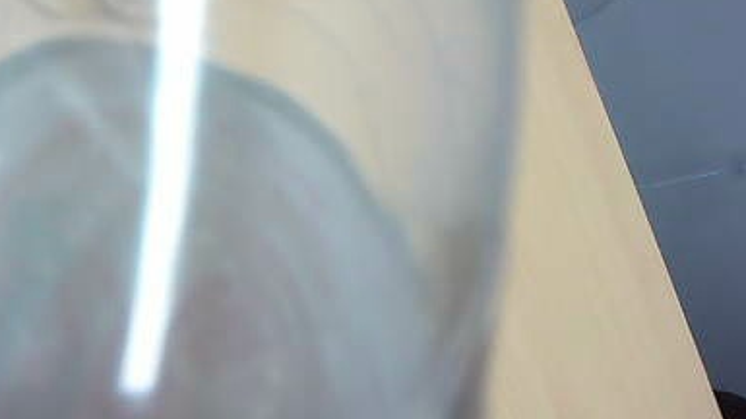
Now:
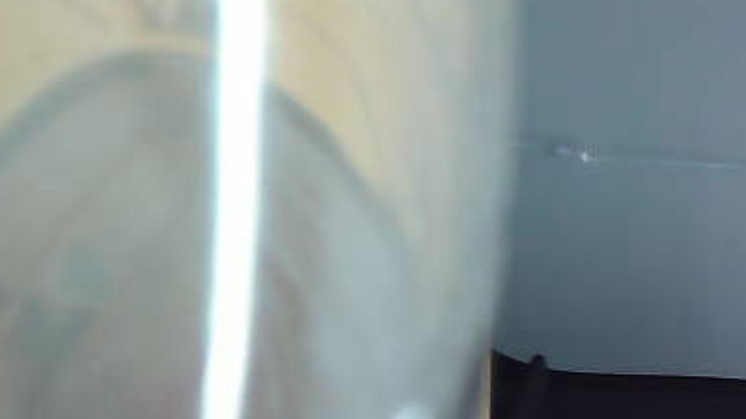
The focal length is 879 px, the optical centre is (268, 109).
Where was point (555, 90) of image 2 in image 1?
[716, 107]
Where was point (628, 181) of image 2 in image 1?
out of view
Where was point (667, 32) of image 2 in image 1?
out of view
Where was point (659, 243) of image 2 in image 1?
out of view
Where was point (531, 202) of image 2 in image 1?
[737, 230]
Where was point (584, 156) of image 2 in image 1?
out of view
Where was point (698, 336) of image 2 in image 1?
out of view
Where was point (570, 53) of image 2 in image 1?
[717, 65]
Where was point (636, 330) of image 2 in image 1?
out of view
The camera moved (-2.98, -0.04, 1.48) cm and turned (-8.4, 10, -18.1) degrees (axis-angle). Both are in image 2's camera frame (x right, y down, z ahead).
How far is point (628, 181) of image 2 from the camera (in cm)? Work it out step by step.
Match in image 1: out of view, so can't triangulate
Depth by eye: about 164.1 cm
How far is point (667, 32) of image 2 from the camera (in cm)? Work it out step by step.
Match in image 1: out of view, so can't triangulate
Depth by eye: about 158.3 cm
